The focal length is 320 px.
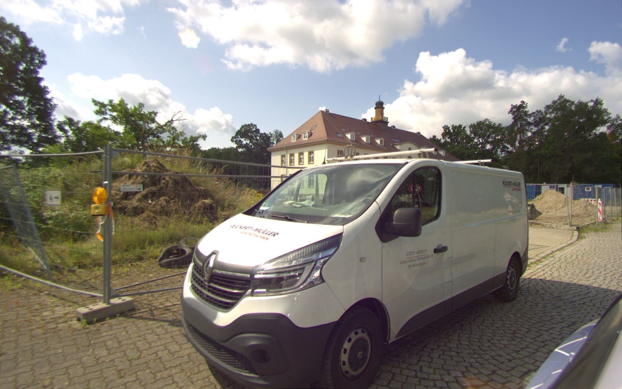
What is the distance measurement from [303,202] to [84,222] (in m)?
7.21

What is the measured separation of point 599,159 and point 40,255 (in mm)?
91355

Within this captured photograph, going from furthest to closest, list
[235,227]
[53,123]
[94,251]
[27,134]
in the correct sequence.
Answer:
[53,123] > [27,134] > [94,251] > [235,227]

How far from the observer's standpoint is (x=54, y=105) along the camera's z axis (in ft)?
140

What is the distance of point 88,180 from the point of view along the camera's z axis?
9689mm

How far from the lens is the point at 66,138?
42954mm

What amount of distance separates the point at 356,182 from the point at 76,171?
32.2ft

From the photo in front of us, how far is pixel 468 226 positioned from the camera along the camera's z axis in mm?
3645

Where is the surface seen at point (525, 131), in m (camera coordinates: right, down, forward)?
(53.45, -13.95, 78.49)

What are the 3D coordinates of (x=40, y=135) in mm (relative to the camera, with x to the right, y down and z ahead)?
(-34322, -6810, 41483)

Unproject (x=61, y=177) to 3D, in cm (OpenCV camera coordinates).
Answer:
(-717, -38, 939)

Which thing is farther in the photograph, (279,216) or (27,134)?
(27,134)

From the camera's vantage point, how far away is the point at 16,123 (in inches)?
1573

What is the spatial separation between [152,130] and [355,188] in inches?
2393

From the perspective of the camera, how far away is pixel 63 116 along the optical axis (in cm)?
4390

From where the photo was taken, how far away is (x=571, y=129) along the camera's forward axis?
69.3 metres

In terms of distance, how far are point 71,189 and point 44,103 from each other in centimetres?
4275

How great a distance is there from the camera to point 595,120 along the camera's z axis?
217ft

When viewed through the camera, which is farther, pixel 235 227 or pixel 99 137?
pixel 99 137

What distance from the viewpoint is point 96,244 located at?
22.4ft

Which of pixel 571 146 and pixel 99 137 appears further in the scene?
pixel 571 146

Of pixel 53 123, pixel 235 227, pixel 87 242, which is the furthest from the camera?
pixel 53 123

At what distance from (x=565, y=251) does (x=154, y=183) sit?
39.5 ft
